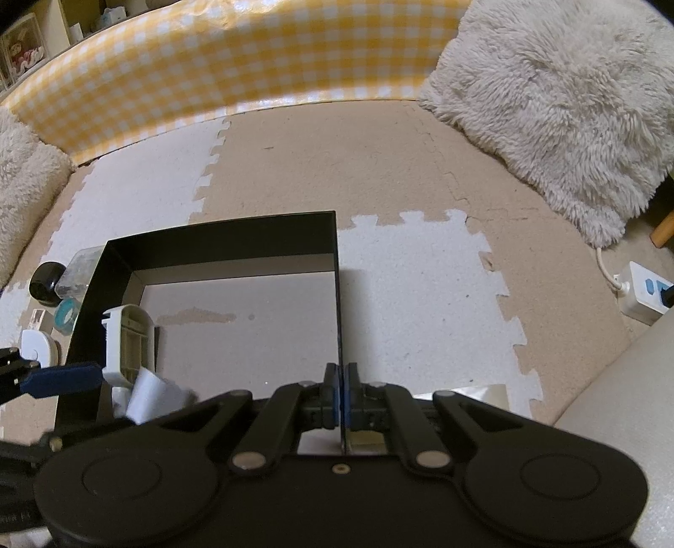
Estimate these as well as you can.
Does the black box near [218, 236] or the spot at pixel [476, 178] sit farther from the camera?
Looks like the spot at pixel [476, 178].

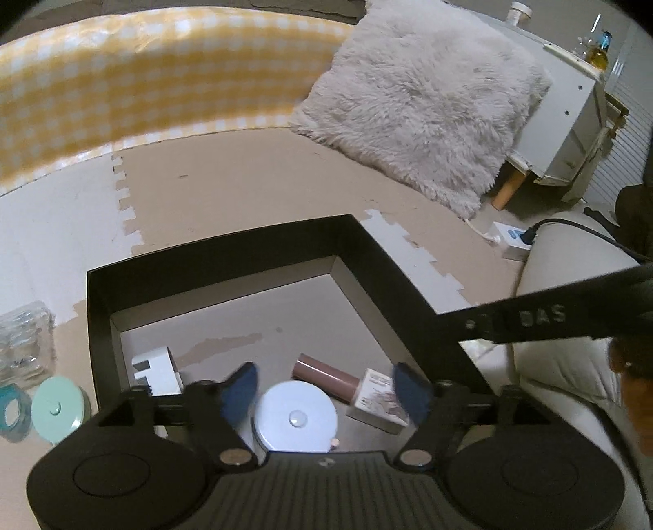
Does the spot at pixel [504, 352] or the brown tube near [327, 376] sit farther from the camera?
Looks like the spot at pixel [504, 352].

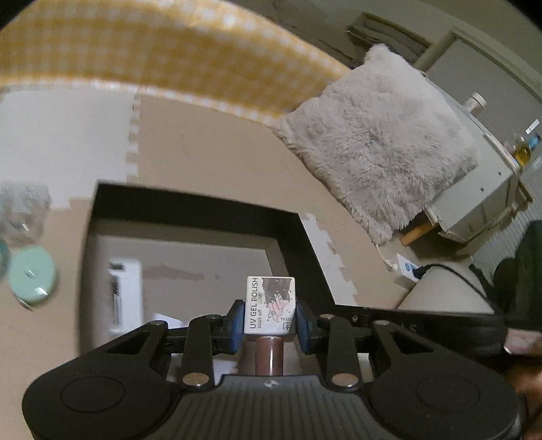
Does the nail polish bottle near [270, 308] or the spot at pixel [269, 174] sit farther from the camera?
Looks like the spot at pixel [269, 174].

